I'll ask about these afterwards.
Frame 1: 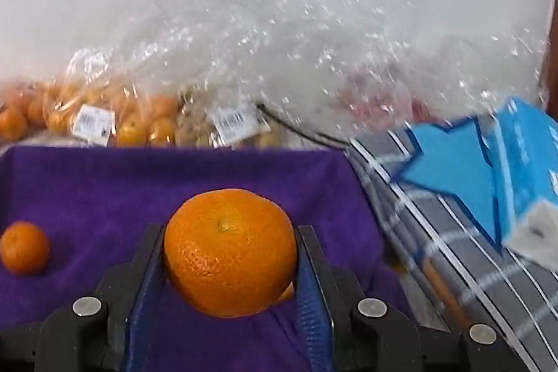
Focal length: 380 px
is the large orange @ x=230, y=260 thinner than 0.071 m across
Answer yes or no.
yes
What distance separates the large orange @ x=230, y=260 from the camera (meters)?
The large orange @ x=230, y=260 sits 0.098 m from the camera.
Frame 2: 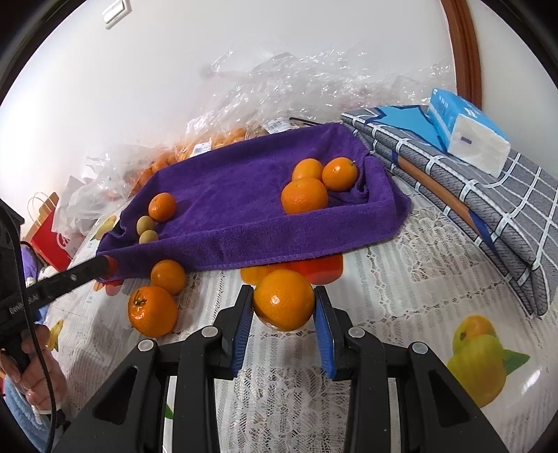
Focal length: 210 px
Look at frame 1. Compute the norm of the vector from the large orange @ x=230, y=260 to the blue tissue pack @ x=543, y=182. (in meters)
The estimated distance from the blue tissue pack @ x=543, y=182 to the large orange @ x=230, y=260 is 0.252 m.
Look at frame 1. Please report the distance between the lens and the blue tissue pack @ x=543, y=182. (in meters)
From the lens, the blue tissue pack @ x=543, y=182 is about 0.204 m away.
